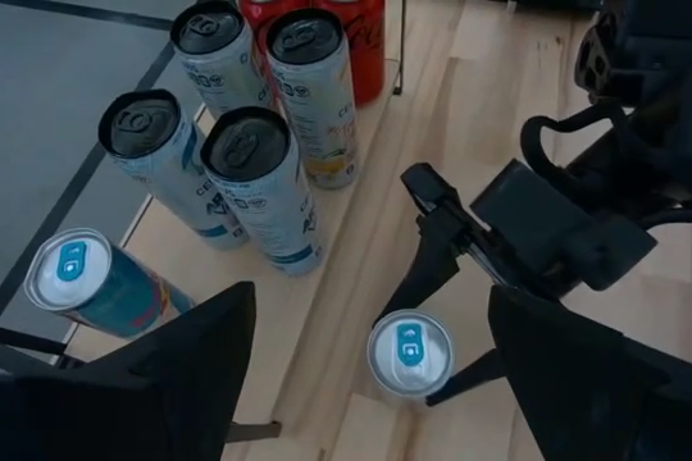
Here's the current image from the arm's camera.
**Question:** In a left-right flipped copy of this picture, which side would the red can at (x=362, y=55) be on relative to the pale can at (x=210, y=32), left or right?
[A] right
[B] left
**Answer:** [B]

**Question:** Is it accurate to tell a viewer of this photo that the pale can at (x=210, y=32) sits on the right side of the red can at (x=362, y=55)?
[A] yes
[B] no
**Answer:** [B]

